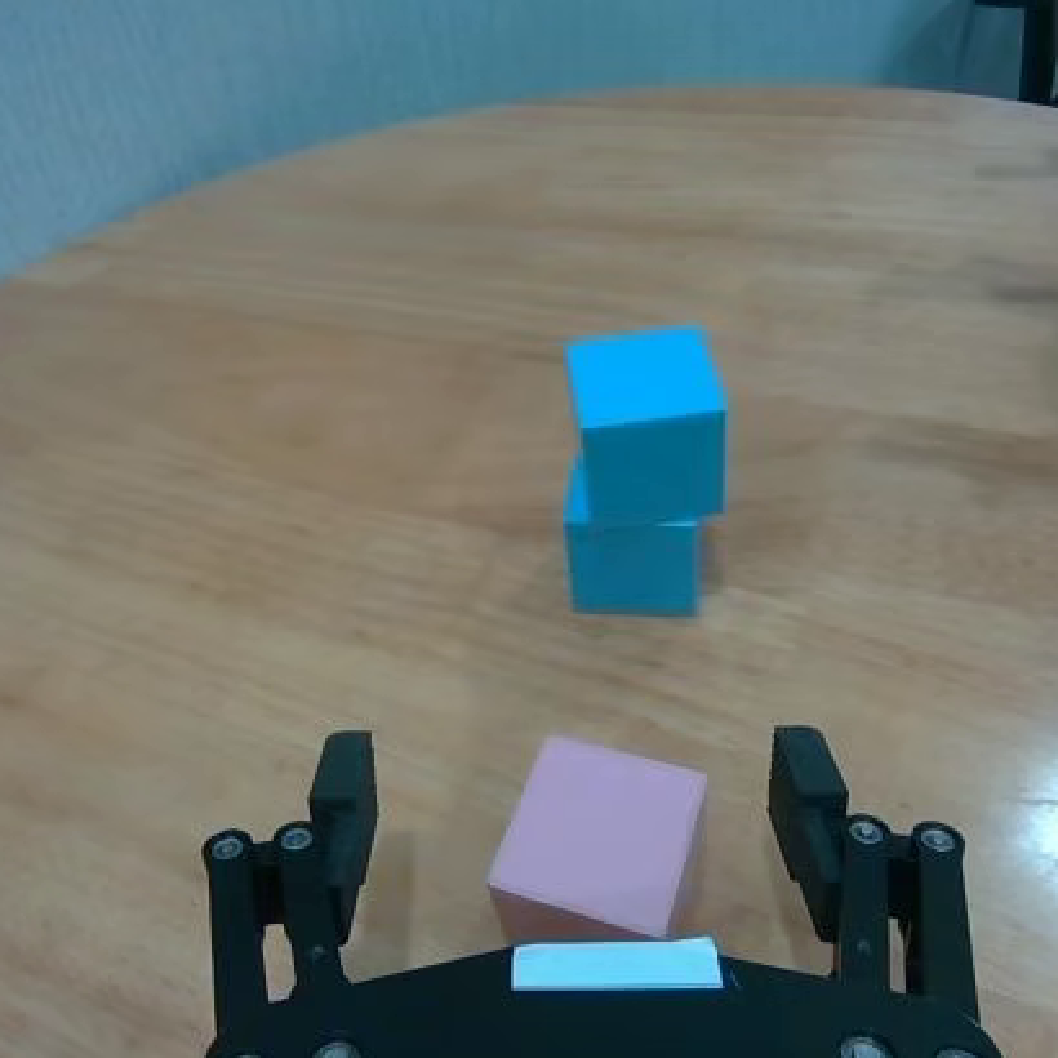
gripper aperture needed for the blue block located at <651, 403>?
2.9cm
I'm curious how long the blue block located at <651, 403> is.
4.1cm
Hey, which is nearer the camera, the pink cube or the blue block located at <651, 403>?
the pink cube
